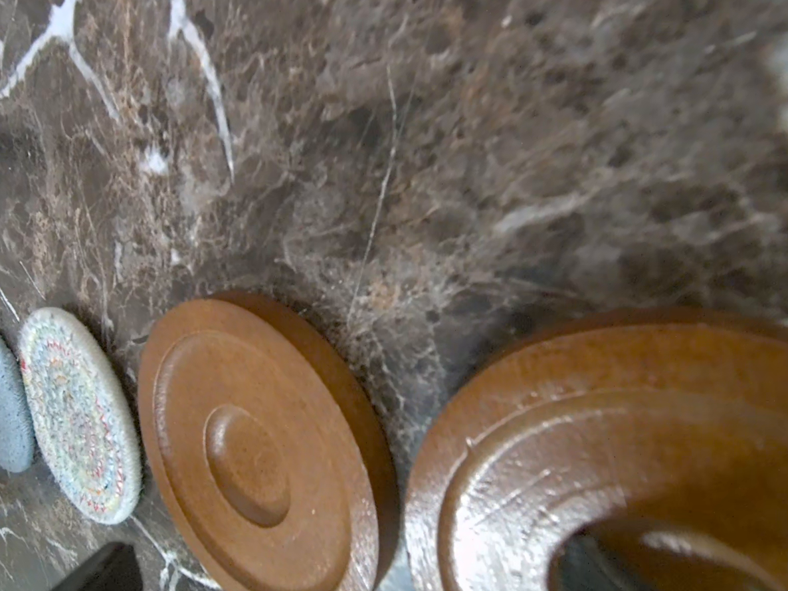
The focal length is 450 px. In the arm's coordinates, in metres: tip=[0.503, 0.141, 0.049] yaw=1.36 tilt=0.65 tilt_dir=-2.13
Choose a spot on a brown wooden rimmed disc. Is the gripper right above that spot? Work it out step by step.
Brown wooden rimmed disc: at (265, 447)
Going straight down, the gripper lands at: (394, 509)
Error right in the image ≈ -0.050 m
Error up in the image ≈ -0.004 m
Image right, in the arm's axes = (cos(yaw), sin(yaw)) = (cos(1.36), sin(1.36)) = (0.209, 0.978)
Image up, in the arm's axes = (-sin(yaw), cos(yaw)) = (-0.978, 0.209)
Move = error right · image right + error up · image up = -0.050 · (0.209, 0.978) + (-0.004) · (-0.978, 0.209) = (-0.007, -0.050) m
Target = tip + move = (0.503, 0.141) + (-0.007, -0.050) = (0.496, 0.091) m
Length of the move = √((-0.007)² + (-0.050)²) = 0.050 m
Lined up (within 0.02 m)? 0.050 ≥ 0.02, so no
